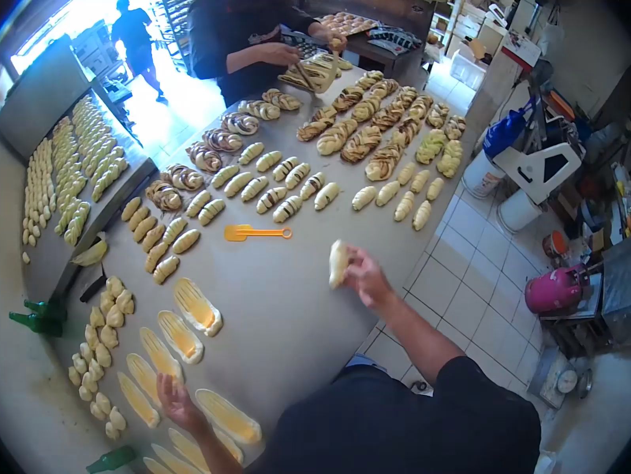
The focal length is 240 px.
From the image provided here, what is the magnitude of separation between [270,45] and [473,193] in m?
1.800

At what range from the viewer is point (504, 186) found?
172.3 cm

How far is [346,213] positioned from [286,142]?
14.09 inches

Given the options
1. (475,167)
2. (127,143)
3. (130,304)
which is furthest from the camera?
(475,167)

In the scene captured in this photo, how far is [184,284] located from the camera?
0.600 meters

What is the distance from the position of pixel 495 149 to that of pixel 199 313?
186.8cm

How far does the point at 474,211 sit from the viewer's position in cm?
161.1

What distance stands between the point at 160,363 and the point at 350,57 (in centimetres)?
187.5

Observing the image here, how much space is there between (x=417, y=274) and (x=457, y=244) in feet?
1.404

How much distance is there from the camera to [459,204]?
1633 millimetres

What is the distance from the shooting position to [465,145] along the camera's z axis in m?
0.743

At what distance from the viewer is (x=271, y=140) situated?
2.647 feet

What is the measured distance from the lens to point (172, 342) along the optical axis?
532 millimetres

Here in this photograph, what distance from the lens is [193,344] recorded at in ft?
1.737

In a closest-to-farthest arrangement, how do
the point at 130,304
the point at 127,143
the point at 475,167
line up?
the point at 130,304, the point at 127,143, the point at 475,167

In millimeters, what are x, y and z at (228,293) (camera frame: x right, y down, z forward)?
(-222, 144, 577)

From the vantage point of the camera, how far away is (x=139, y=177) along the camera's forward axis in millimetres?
724

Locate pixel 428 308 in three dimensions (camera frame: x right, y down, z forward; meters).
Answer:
(0.723, 0.453, 1.383)

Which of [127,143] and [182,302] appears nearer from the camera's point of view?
[182,302]

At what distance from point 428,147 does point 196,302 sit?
867 mm

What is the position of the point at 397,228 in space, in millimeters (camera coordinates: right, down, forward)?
(232, -25, 661)

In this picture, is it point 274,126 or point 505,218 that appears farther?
point 505,218
